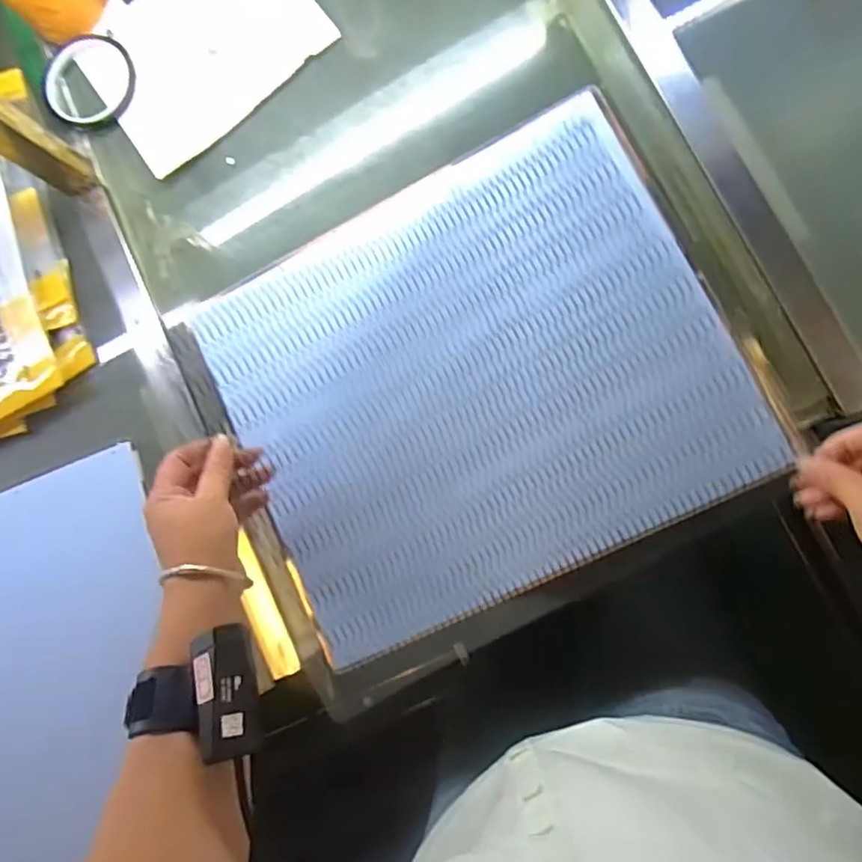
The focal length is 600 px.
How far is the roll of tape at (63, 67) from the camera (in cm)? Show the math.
Edges: (89, 33), (89, 129)
Real size ≈ 9.3 cm
Size in pixels = 129 − 33 = 96 px
Depth = focal length × real size ÷ size in pixels = 600 × 9.3 ÷ 96 = 58.1 cm
